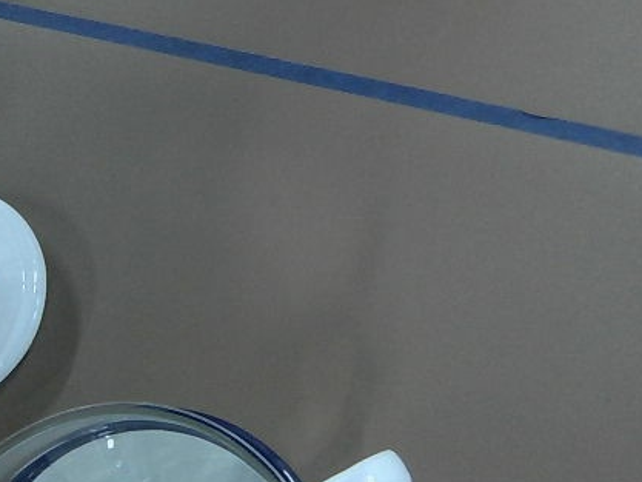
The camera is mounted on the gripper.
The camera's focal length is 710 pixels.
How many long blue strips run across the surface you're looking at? Just one
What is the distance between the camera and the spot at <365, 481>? Approximately 8.6 inches
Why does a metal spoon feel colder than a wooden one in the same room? Metal conducts heat away from your skin faster than wood does.
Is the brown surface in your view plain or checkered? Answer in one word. Plain
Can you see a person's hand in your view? No, there is no person's hand in view.
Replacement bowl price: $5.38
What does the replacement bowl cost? $5.38
